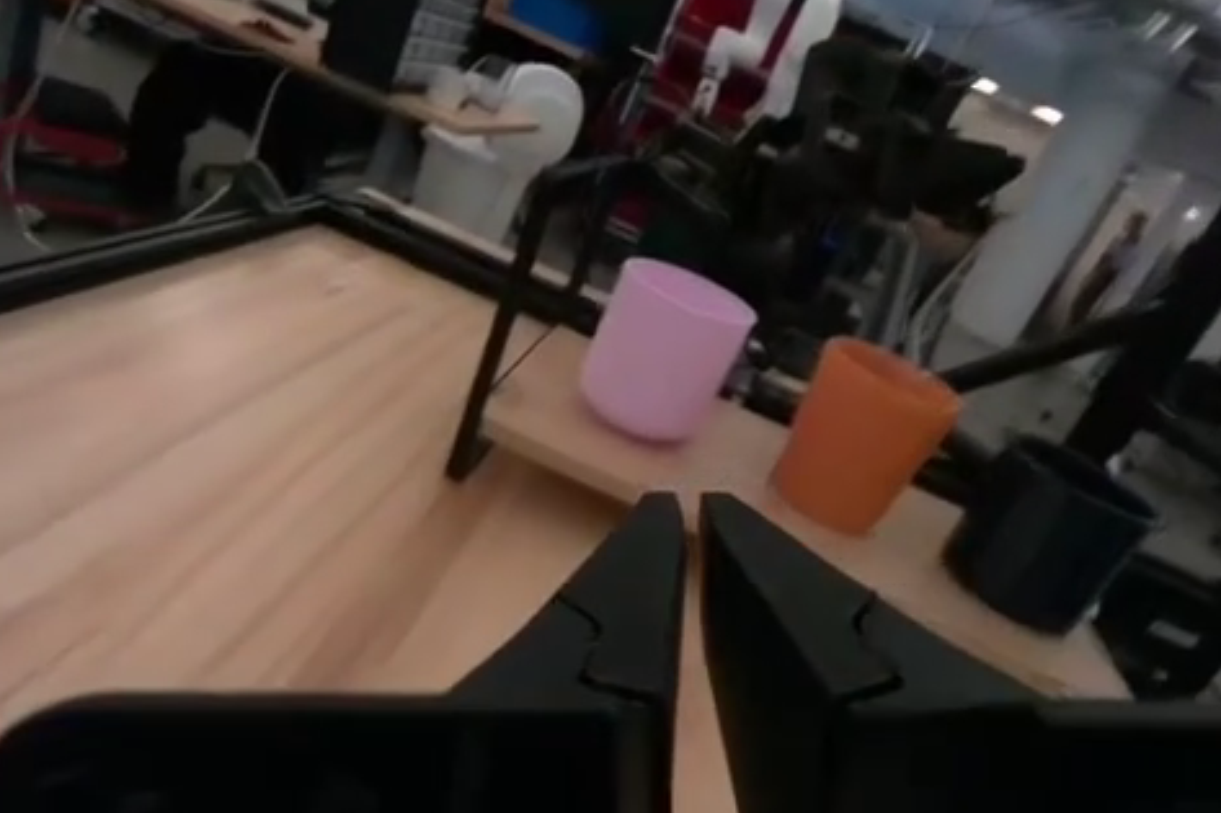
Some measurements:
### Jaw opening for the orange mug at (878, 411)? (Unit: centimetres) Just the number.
7.9

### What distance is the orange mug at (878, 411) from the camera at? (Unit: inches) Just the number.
19.0

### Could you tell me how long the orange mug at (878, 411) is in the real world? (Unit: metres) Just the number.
0.120

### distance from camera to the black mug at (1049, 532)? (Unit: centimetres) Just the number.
49.3

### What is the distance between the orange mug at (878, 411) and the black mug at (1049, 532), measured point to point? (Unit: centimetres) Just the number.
12.8

